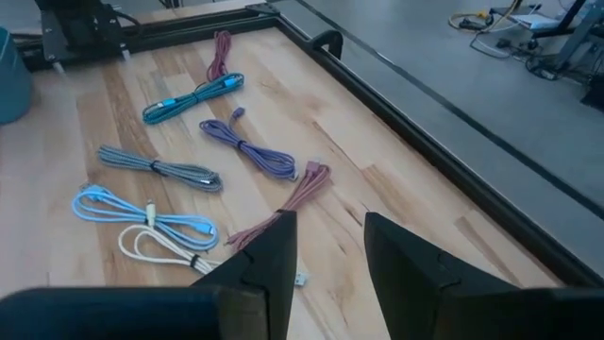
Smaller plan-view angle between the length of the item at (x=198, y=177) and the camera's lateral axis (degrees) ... 16
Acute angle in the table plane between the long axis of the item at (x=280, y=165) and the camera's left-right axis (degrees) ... 39
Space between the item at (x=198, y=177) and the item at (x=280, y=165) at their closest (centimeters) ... 4.7
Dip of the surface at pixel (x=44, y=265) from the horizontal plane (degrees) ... 0
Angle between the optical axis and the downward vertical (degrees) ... 42
